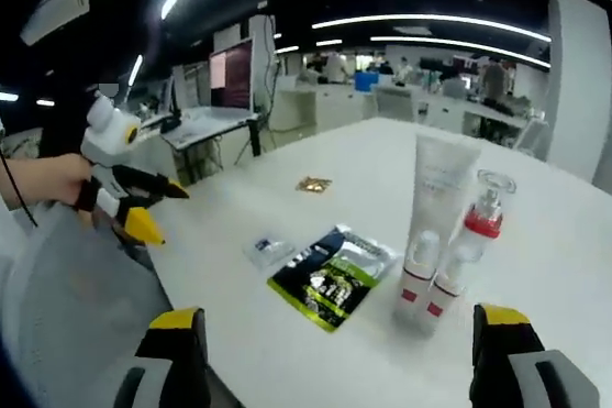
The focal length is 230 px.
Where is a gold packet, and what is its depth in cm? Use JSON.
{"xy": [312, 183], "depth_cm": 53.3}
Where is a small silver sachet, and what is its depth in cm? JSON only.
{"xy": [269, 250], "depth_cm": 34.6}
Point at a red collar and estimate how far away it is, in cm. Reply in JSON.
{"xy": [483, 217], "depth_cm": 18.1}
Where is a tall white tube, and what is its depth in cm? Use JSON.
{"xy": [437, 207], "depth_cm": 20.6}
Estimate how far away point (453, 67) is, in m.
3.904
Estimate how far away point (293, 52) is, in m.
4.343
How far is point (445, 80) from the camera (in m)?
3.446
